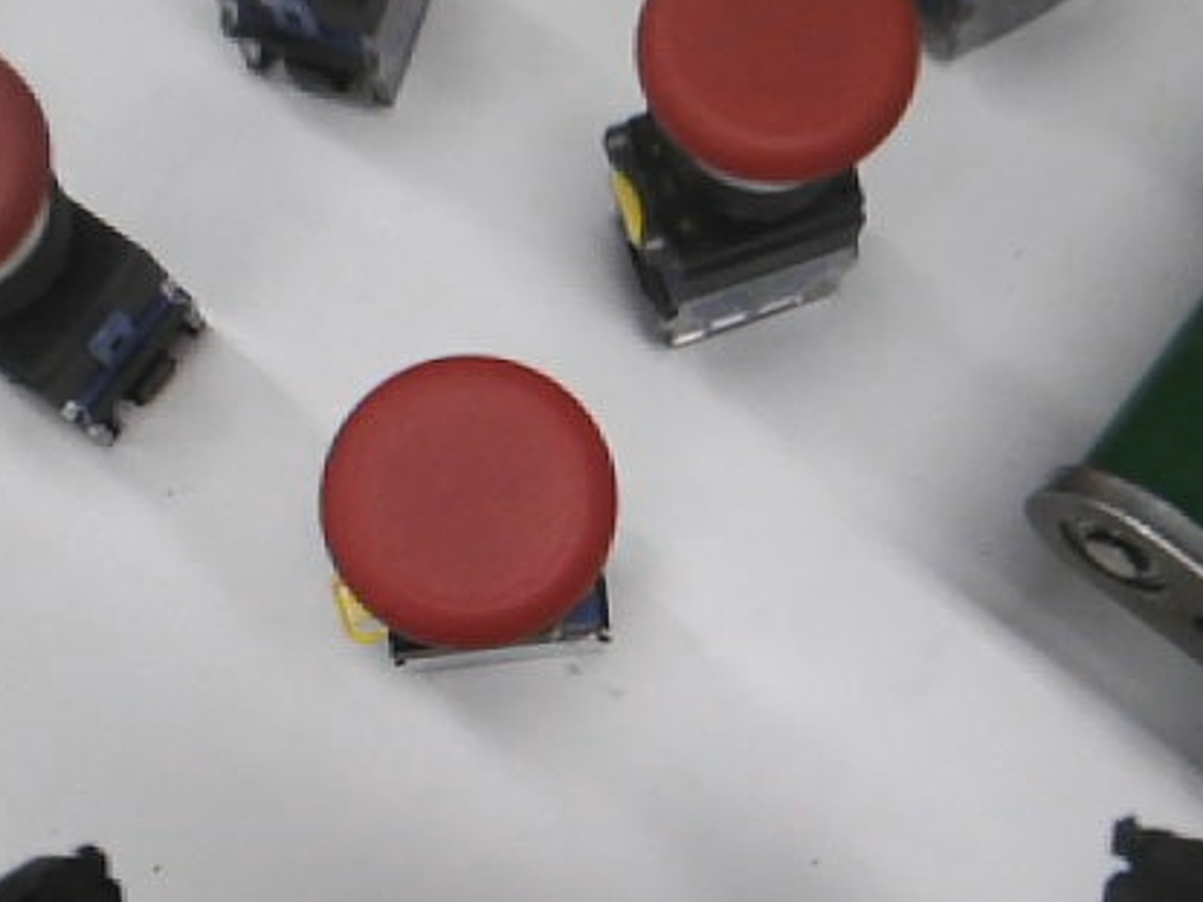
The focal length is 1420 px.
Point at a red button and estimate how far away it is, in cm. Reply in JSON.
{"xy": [471, 477], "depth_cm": 18.1}
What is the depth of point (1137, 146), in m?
0.267
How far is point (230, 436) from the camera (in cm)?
25.5
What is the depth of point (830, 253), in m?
0.237
